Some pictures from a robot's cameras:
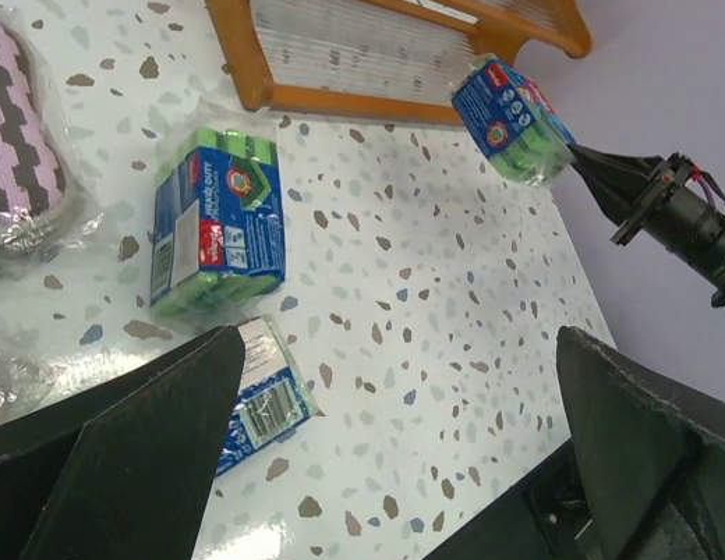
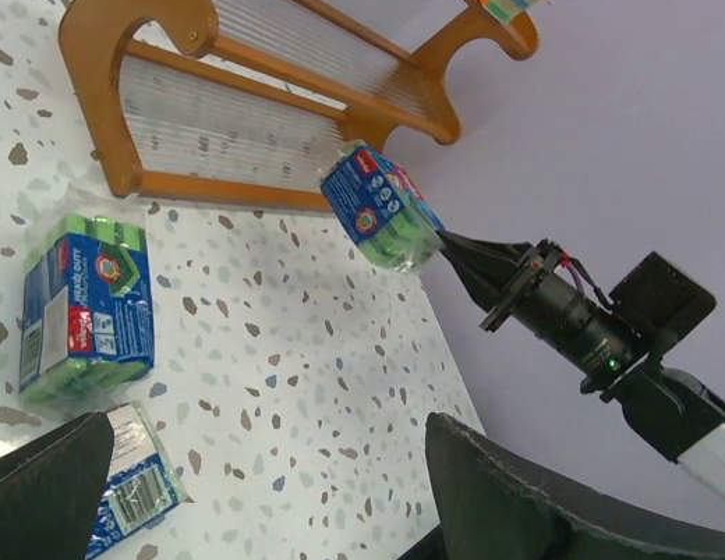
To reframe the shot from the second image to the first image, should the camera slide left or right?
Left

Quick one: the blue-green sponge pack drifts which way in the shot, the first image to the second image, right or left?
Left

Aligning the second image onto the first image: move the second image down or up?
Up

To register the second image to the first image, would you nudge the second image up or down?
Up

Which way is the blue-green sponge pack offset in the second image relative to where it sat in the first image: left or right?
Left

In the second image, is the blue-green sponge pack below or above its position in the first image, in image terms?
Below

